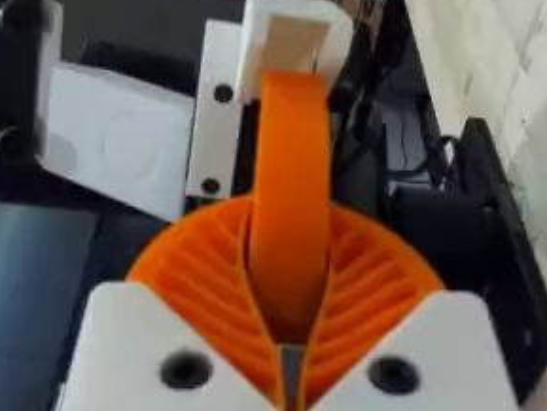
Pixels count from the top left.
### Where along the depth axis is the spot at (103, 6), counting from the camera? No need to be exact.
I'd say 3.11 m.

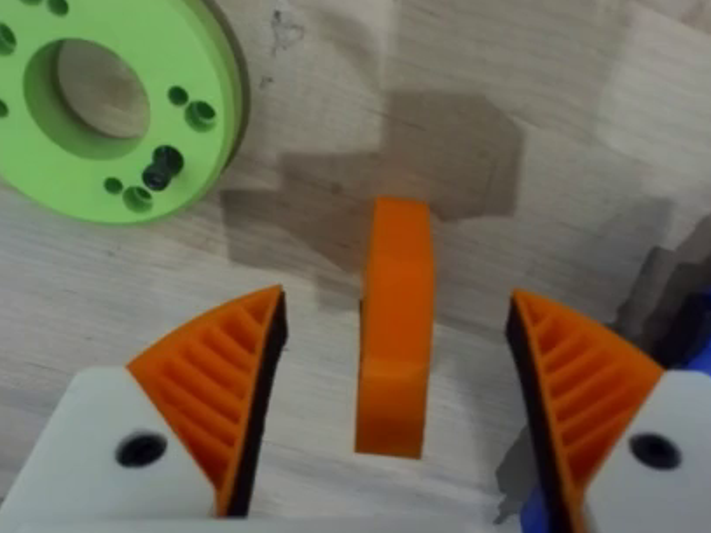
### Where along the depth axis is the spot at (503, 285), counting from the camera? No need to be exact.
I'd say 0.26 m.

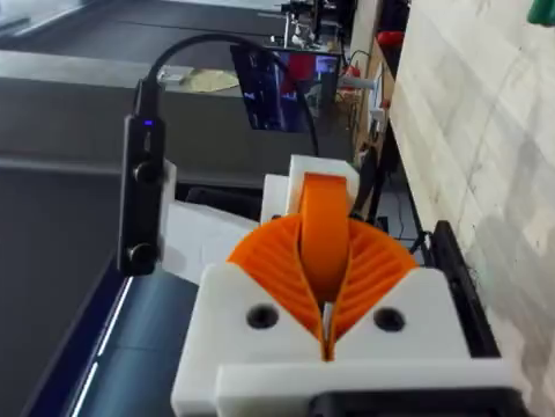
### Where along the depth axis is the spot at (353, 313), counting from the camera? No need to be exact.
I'd say 0.12 m.

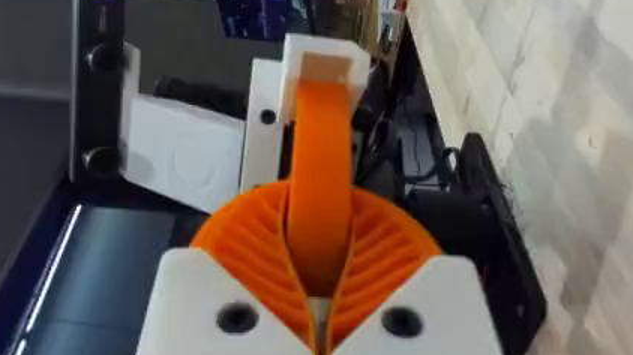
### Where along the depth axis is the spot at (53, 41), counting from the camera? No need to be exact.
I'd say 3.01 m.

